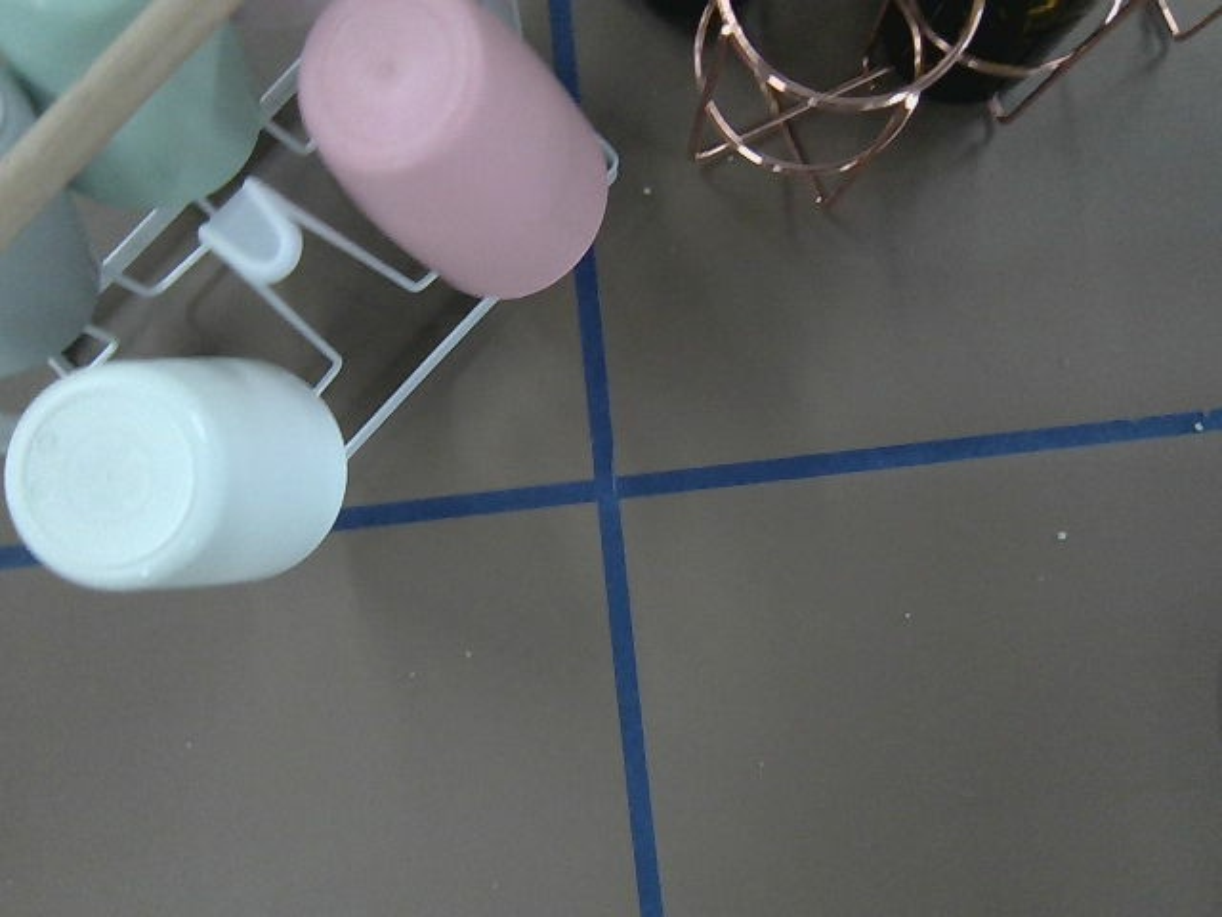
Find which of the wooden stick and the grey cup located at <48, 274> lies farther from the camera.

the grey cup

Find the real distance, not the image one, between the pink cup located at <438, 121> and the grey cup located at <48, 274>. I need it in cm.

about 15.0 cm

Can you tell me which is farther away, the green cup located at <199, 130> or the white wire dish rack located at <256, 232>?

the green cup

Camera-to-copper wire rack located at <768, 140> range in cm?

about 39.1 cm

